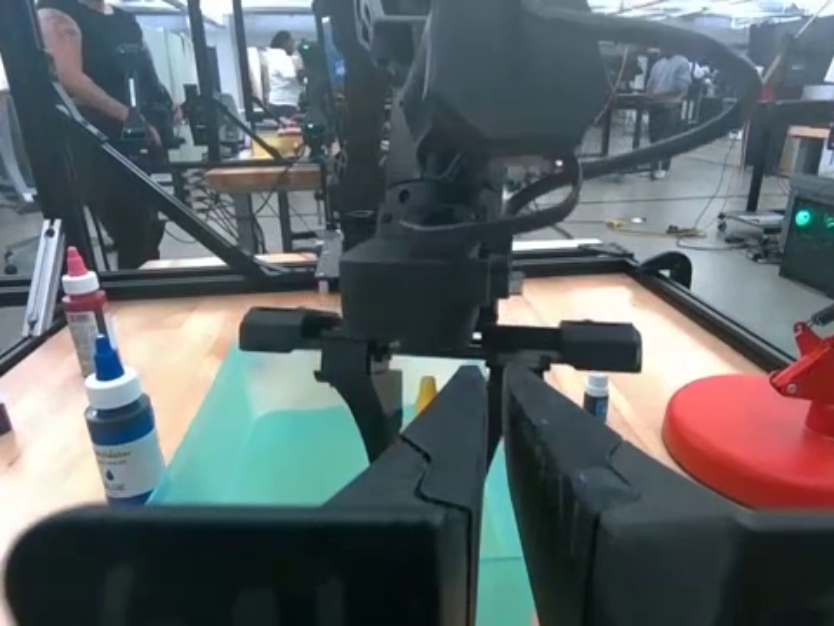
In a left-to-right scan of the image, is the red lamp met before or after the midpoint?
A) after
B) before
A
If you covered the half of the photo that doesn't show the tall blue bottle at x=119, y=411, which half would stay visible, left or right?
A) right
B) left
B
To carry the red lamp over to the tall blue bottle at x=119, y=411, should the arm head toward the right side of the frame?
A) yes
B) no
B
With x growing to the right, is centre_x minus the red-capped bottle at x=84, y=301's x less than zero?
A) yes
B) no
B
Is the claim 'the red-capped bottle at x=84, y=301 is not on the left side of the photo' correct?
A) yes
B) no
B
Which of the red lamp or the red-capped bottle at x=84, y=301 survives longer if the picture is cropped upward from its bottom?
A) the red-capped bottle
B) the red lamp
A
